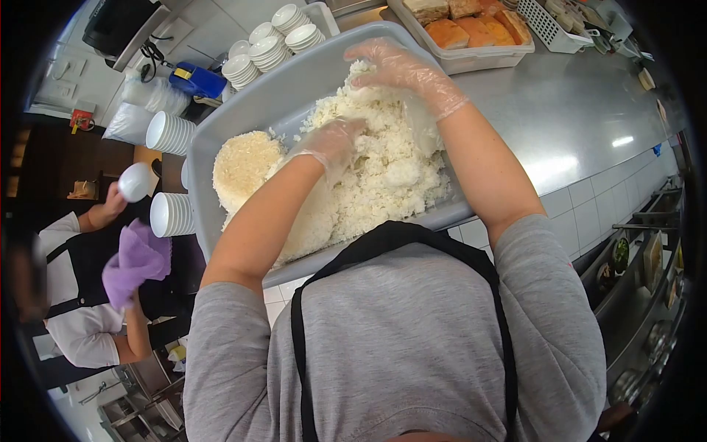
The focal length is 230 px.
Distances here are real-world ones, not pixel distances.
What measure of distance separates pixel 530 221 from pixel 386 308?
0.168 metres

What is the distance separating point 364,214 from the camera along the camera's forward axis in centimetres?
38.9

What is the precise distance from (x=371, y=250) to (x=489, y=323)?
154 mm

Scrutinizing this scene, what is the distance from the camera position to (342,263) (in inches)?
9.47

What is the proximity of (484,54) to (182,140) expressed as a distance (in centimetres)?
77.4

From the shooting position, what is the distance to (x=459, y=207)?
0.267m

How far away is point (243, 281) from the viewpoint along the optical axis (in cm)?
21.9

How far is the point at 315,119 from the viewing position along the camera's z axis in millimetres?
423

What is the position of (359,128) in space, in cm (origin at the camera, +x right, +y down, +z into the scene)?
(1.1, -16.2, 35.9)

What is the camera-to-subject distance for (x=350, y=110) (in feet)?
1.282

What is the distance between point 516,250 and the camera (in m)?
0.173

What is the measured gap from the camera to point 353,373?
14.0cm

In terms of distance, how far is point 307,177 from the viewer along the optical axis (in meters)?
0.286

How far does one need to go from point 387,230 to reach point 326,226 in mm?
156

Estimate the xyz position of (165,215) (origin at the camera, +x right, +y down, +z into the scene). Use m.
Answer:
(-0.431, -0.020, 0.386)

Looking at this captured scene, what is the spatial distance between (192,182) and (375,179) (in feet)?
1.219

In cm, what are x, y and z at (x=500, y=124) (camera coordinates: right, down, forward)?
(30.8, -20.9, 36.7)

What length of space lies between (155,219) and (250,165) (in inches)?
12.04
